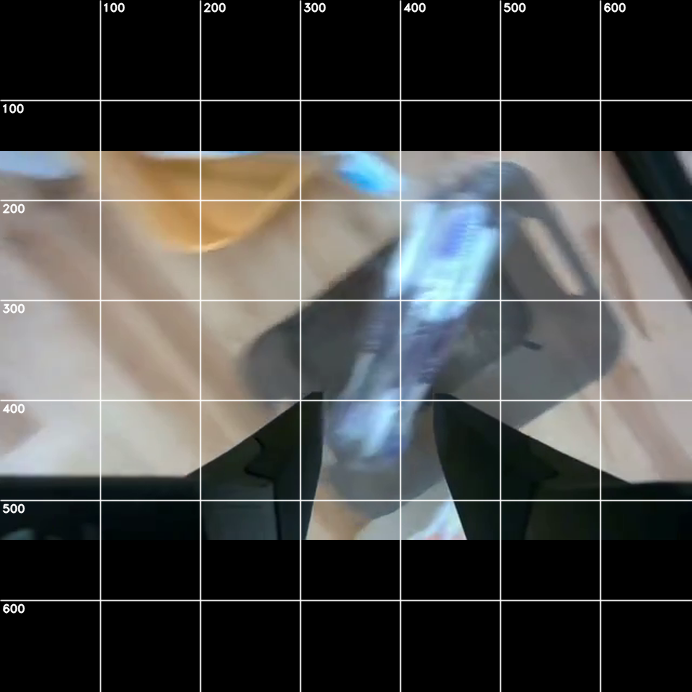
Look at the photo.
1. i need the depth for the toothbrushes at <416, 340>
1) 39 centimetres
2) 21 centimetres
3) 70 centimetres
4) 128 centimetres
2
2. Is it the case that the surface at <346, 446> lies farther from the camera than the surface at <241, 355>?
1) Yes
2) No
2
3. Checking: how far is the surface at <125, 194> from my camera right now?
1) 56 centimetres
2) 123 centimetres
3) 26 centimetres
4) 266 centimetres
3
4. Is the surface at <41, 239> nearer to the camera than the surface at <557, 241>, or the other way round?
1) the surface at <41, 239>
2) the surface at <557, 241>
2
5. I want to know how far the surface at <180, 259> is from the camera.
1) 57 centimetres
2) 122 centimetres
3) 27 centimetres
3
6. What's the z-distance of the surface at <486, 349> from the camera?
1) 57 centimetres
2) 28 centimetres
2
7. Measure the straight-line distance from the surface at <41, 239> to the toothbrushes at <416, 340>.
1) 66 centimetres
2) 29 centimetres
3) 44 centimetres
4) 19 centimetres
2
